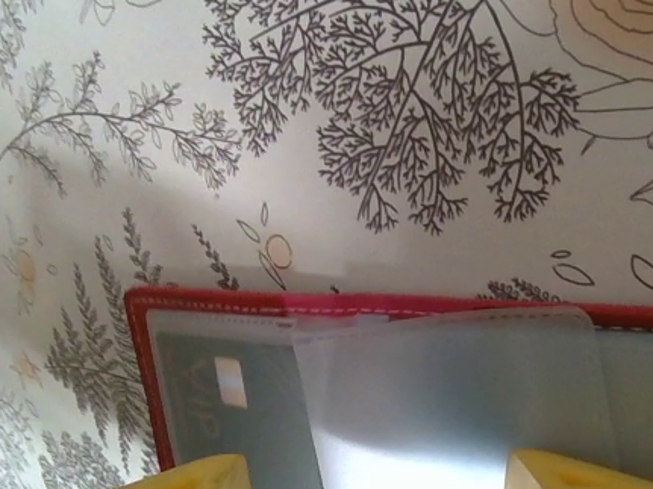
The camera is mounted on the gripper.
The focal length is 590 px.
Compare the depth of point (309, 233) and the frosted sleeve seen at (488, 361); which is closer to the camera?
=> The frosted sleeve seen at (488, 361).
